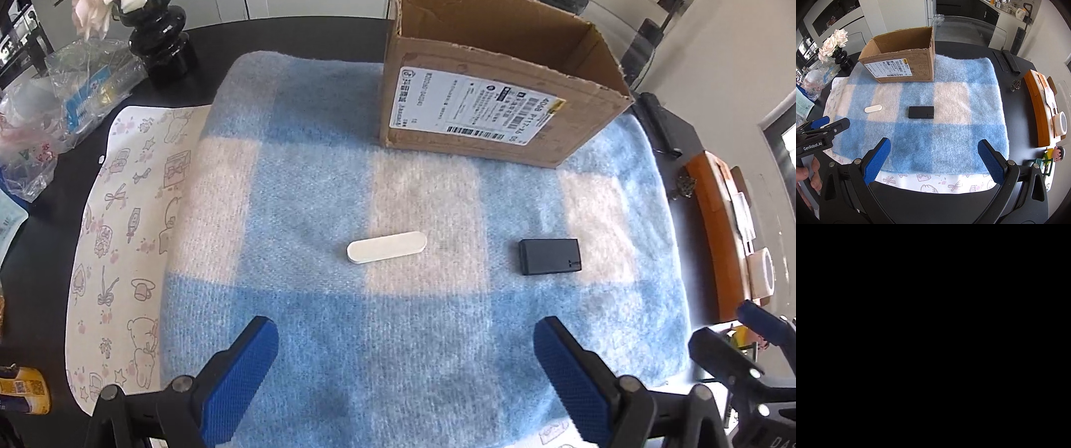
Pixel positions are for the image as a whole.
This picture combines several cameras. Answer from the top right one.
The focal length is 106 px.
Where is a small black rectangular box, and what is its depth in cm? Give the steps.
Location: (921, 112)
Endpoints: (908, 112), (933, 112)
Span in the image = 933 - 908 = 25 px
True span ≈ 6.8 cm
Depth = focal length * true span / span in the image = 106 * 6.8 / 25 = 28.8 cm
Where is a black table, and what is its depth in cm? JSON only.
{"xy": [1015, 110], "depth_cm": 28.9}
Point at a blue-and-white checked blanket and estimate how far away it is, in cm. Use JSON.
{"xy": [926, 137], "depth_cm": 25.7}
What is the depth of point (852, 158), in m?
0.24
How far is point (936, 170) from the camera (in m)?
0.23
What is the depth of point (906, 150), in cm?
24.8
